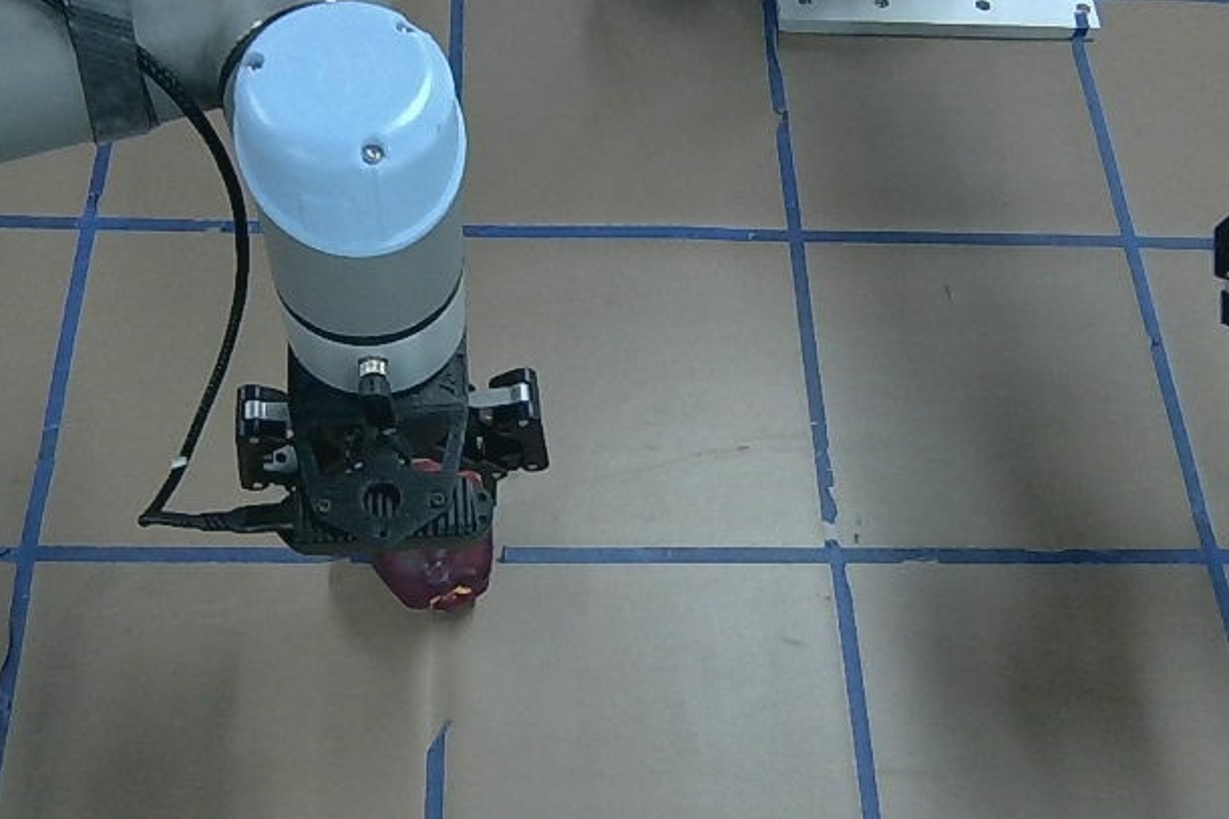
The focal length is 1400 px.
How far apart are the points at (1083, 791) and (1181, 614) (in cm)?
13.6
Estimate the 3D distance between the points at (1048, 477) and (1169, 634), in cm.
11.8
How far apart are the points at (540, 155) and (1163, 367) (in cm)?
45.1
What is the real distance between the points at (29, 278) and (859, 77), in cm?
61.3
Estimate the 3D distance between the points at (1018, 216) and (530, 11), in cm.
39.6
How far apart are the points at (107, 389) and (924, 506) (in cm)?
52.5
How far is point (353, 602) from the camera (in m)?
0.835
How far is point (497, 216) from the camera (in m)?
0.978
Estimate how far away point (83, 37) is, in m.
0.505
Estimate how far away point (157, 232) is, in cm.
95.7
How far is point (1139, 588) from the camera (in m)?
0.862
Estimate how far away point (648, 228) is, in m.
0.981
